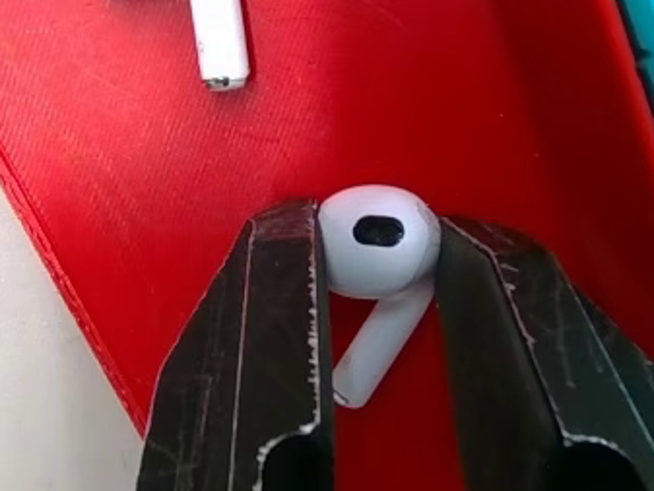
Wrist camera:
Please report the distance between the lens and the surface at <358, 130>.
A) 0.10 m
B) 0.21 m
A
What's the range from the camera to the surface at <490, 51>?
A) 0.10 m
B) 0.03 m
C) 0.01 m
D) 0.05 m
A
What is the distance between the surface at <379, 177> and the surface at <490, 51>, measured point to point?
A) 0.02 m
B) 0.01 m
A
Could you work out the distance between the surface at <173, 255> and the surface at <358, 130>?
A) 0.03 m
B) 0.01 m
A
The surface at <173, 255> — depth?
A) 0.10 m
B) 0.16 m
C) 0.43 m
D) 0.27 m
A
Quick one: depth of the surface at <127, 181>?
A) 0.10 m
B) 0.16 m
A
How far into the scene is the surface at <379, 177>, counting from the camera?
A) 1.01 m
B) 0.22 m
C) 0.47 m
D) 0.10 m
D
